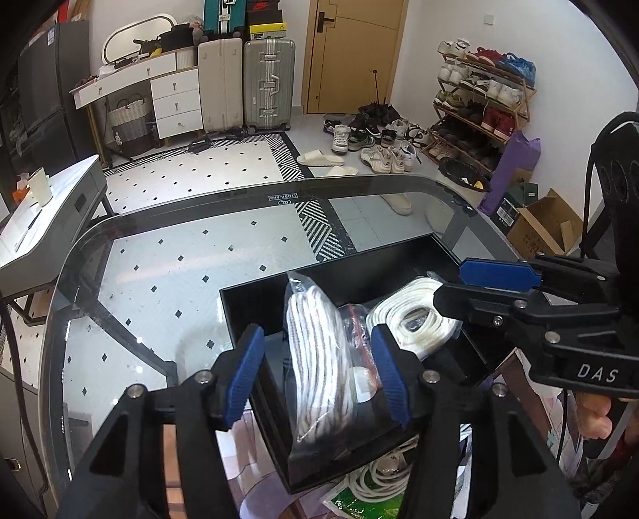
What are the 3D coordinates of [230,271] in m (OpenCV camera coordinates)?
(-0.288, 0.020, 0.772)

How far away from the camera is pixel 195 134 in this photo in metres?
1.456

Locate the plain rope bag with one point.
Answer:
[411,323]

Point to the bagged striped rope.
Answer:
(320, 359)

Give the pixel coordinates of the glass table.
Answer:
(180, 272)

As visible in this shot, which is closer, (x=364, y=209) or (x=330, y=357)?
(x=330, y=357)

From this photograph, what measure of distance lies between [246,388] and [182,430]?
0.036 m

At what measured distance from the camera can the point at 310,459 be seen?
0.284ft

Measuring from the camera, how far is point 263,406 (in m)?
0.101

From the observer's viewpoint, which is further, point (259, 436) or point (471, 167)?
point (471, 167)

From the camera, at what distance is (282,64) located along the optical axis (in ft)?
3.969

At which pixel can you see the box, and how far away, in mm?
(256, 304), 154 mm

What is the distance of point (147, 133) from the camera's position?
1285mm

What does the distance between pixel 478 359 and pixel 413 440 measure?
8.3cm

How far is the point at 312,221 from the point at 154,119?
4.861ft

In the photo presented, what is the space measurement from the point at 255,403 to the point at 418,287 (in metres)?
0.150

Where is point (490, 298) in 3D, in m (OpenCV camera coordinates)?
(0.084, 0.016, 0.098)

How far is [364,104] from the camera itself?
204.6 cm

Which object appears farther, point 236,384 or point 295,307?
point 295,307

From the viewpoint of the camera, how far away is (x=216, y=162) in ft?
4.119

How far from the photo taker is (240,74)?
1200mm
